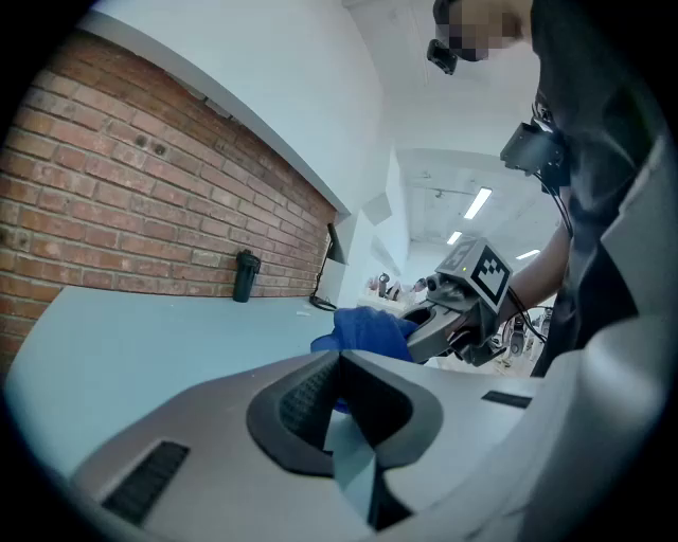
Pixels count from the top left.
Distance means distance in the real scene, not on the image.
Point 227,191 lies at a distance from point 227,148 of about 16.3 centimetres.
The range from the camera to point 227,148 is 43.4 centimetres.
Between point 431,162 and point 216,204, the lens is nearest to point 216,204.
Depth comparison of point 224,369 and point 273,252: the farther is point 273,252.
Comparing point 227,191 and point 475,224, the more distant object is point 475,224.
The estimated distance from point 431,162 to point 273,252 is 171.9 centimetres.
